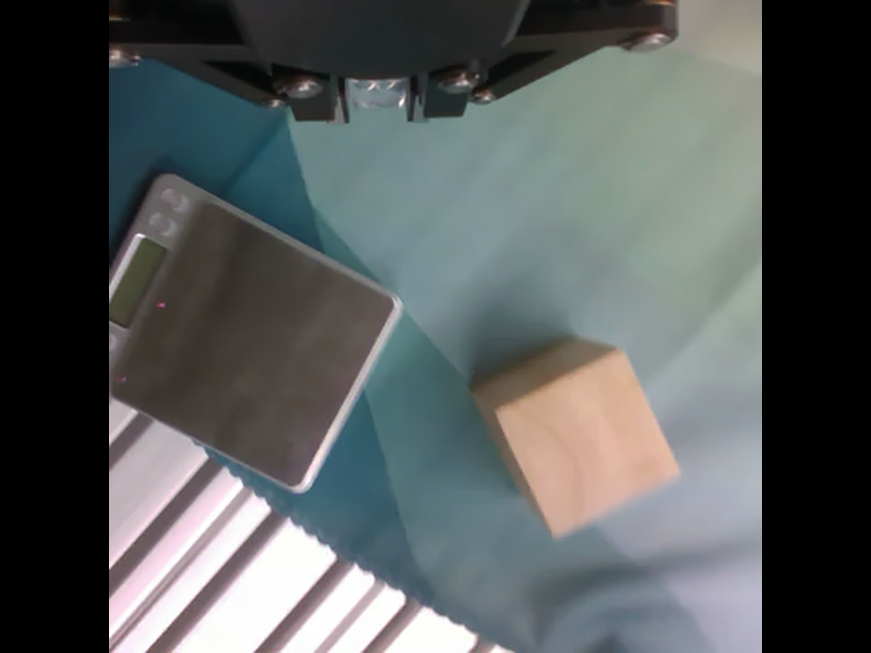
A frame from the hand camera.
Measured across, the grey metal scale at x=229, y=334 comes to 0.126 m.
